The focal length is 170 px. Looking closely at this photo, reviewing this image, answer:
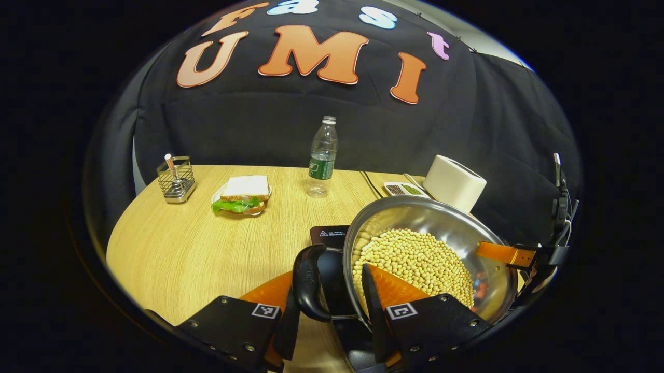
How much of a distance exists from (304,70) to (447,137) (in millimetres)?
753

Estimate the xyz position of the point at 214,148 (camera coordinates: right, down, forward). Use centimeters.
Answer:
(-48.7, -18.9, 52.9)

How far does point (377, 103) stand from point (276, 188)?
0.513 m

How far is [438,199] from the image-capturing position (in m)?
0.502

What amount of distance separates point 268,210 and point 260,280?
7.23 inches

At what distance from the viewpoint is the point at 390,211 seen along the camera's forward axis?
219mm

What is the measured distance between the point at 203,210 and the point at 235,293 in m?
0.234

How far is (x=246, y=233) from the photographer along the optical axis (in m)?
0.264

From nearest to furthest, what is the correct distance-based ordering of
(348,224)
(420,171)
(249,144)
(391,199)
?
1. (391,199)
2. (348,224)
3. (249,144)
4. (420,171)

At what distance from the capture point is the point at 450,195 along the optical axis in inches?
17.68

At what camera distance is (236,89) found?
0.420m

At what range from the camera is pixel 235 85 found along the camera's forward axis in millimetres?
408

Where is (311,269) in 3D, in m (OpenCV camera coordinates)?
(-0.017, 0.069, 0.112)

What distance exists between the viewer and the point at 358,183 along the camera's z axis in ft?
1.762

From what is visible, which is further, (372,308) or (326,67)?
(326,67)

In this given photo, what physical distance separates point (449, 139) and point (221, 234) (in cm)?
100.9

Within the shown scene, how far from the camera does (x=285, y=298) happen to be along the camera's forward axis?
0.279 ft

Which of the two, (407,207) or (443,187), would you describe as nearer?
(407,207)

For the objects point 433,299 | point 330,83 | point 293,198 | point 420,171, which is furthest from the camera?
point 420,171

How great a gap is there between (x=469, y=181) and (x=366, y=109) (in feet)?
1.520

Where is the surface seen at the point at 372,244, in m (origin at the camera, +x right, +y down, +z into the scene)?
(0.051, 0.082, 0.202)

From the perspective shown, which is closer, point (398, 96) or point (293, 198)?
point (293, 198)

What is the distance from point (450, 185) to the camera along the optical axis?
45.5 cm
